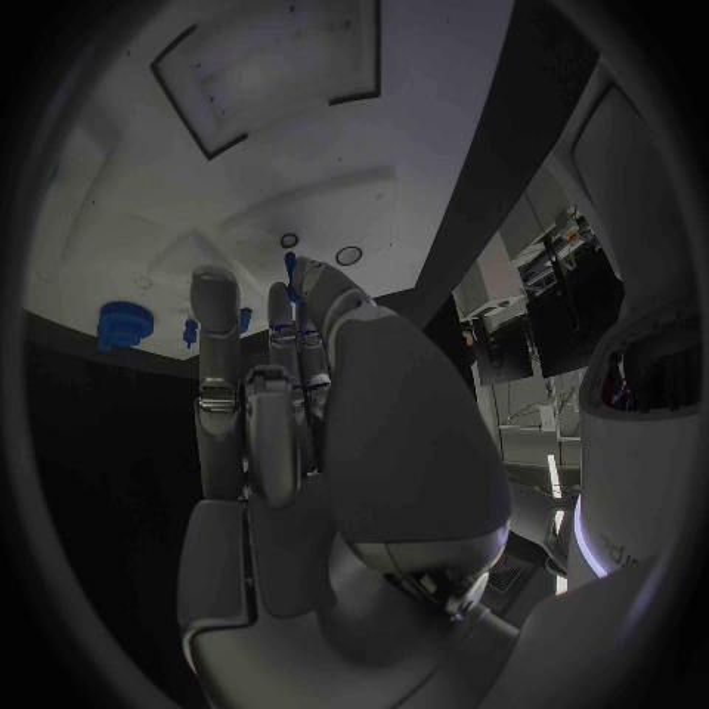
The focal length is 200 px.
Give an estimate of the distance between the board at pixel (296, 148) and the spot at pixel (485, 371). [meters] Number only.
1.702
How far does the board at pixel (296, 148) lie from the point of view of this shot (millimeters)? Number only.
74
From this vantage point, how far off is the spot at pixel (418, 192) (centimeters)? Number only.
11.4
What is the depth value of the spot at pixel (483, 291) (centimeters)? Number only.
112.4
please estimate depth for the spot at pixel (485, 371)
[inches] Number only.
53.5
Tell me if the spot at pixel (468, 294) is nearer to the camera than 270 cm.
yes
